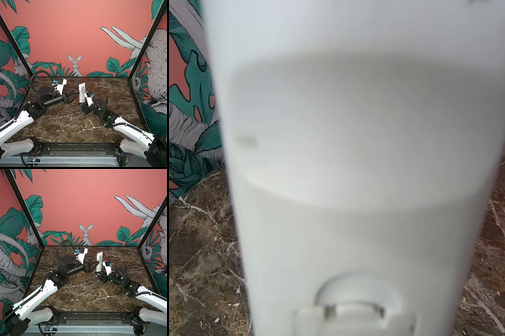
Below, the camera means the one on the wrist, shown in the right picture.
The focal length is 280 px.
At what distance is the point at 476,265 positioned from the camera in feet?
1.069

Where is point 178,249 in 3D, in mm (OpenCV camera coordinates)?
(-288, 141, 506)

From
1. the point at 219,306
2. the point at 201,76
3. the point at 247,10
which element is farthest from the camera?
the point at 201,76

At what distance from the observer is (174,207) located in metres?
0.600

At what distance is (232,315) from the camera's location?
0.380 meters

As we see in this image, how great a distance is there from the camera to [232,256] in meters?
0.456

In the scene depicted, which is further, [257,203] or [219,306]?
[219,306]

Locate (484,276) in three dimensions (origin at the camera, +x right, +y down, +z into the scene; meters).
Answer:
(0.173, 0.120, 0.315)

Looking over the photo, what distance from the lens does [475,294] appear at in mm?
304

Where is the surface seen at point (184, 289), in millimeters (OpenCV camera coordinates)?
(-241, 182, 437)

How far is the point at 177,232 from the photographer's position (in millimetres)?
538

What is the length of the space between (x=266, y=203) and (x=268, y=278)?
15 millimetres

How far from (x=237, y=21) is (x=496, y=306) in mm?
351

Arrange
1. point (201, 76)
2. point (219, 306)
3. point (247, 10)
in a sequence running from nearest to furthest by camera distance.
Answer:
point (247, 10) < point (219, 306) < point (201, 76)

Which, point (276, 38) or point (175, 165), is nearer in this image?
point (276, 38)

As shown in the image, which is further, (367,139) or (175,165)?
(175,165)

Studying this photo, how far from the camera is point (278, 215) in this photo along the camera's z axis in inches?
1.87

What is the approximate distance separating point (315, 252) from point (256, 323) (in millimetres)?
25

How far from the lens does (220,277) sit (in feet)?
1.419

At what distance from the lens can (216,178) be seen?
2.056 ft

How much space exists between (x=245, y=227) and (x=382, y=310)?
0.099 feet

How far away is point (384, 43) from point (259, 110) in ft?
0.067
